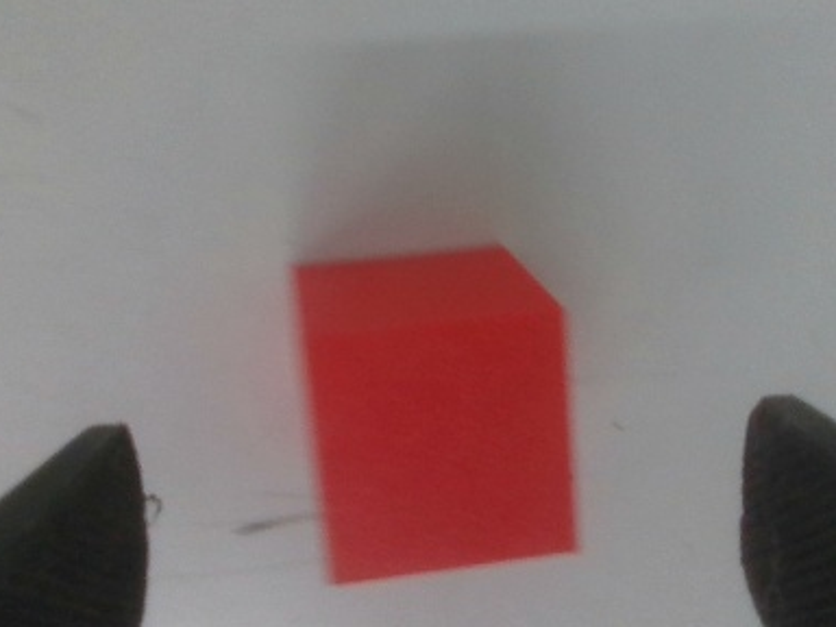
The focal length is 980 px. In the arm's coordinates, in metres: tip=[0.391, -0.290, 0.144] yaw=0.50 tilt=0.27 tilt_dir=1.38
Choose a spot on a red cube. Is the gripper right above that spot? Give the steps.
Red cube: at (434, 325)
Where the gripper would land: (402, 359)
Offset right in the picture ~ 0.006 m
Offset up in the picture ~ 0.006 m
Picture right, in the arm's axes = (cos(yaw), sin(yaw)) = (cos(0.50), sin(0.50)) = (0.878, 0.479)
Picture up, in the arm's axes = (-sin(yaw), cos(yaw)) = (-0.479, 0.878)
Move = offset right * picture right + offset up * picture up = 0.006 * (0.878, 0.479) + 0.006 * (-0.479, 0.878) = (0.002, 0.008) m
New position = tip + move = (0.391, -0.290) + (0.002, 0.008) = (0.393, -0.282) m
Length of the move = sqrt(0.002**2 + 0.008**2) = 0.008 m
Lined up (within 0.02 m)? 0.008 < 0.02, so yes
